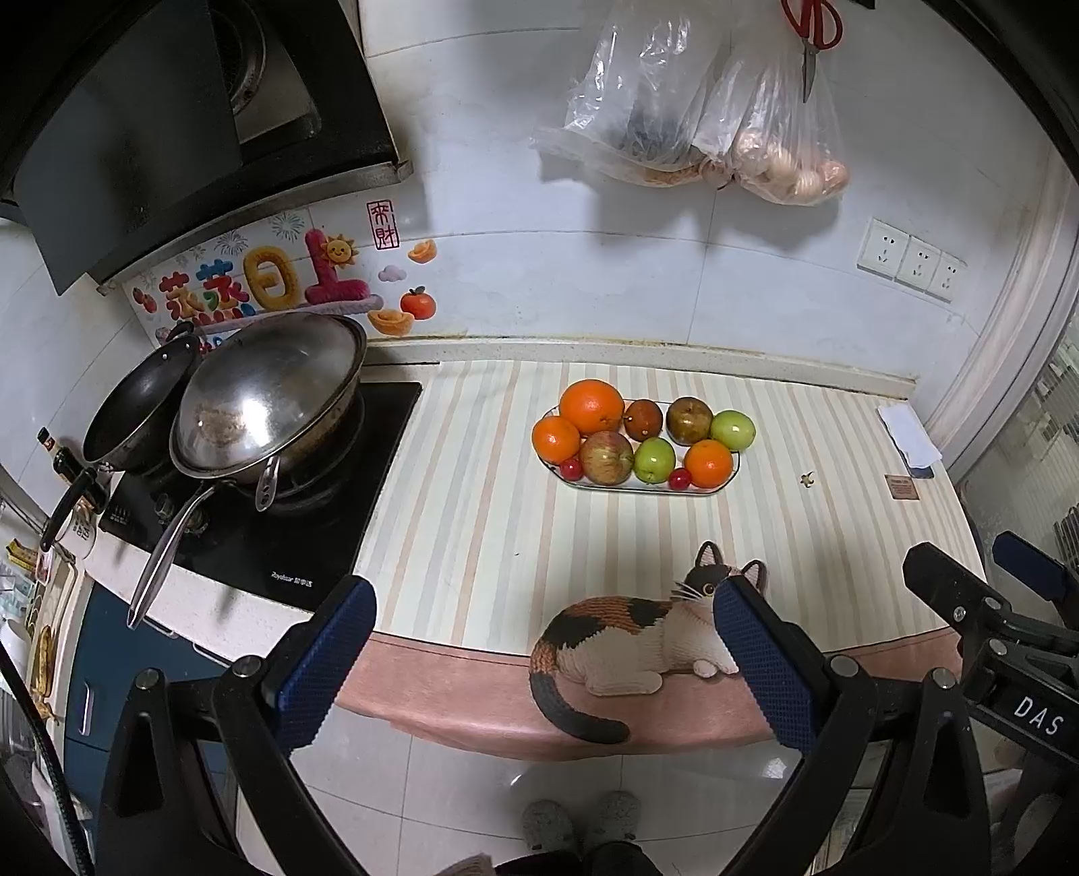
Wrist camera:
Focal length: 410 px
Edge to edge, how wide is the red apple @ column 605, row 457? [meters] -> 0.066 m
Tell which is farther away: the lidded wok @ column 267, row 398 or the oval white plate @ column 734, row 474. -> the oval white plate
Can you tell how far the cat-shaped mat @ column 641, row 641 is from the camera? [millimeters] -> 400 mm
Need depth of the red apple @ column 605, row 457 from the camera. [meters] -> 0.478 m
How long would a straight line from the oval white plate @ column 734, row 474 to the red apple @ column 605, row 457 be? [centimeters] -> 18.9 cm
